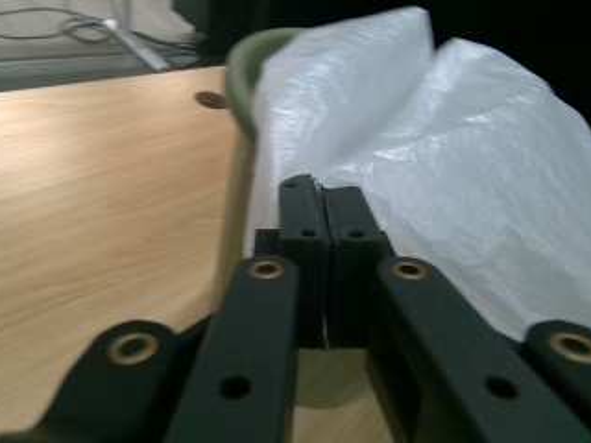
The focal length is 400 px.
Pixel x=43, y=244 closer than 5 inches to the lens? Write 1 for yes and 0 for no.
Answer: 0
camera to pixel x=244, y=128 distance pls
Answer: about 6.6 inches
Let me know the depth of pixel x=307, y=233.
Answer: about 3.5 inches
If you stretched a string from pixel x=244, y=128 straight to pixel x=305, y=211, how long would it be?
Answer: about 3.3 inches
